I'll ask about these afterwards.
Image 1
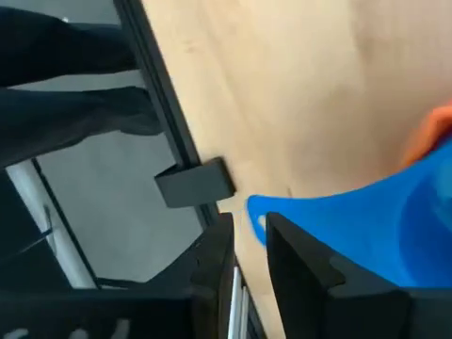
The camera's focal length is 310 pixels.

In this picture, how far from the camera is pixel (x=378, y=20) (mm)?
126 mm
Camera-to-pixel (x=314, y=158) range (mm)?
162 mm
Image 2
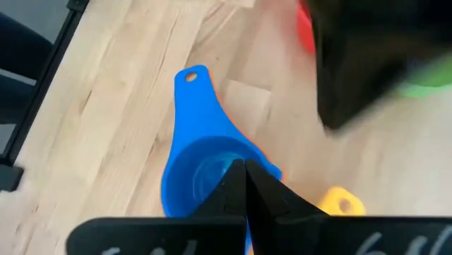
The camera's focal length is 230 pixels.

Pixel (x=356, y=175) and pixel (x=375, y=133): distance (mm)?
41 mm
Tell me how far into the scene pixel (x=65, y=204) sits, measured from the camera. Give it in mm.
237 mm
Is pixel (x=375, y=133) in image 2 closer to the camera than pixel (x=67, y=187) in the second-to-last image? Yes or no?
Yes
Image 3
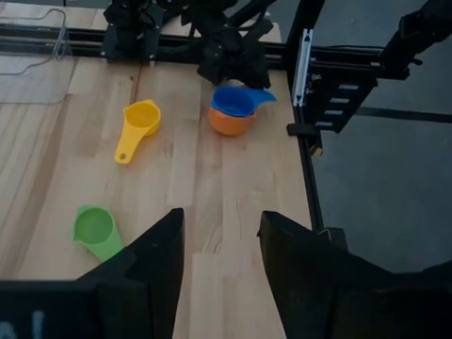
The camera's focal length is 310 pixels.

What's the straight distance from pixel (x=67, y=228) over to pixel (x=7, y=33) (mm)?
530 mm
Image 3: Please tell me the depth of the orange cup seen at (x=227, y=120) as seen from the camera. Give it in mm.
564 mm
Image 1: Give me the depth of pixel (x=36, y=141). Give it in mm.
668 mm
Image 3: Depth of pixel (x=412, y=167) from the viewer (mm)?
1811 mm
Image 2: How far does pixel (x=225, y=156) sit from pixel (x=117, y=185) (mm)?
119 mm
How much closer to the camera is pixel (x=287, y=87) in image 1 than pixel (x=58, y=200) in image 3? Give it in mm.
330 mm
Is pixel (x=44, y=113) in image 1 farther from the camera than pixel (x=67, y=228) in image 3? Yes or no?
Yes
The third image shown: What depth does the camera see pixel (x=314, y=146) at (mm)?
644 mm
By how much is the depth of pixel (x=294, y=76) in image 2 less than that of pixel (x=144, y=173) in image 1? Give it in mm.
1231 mm
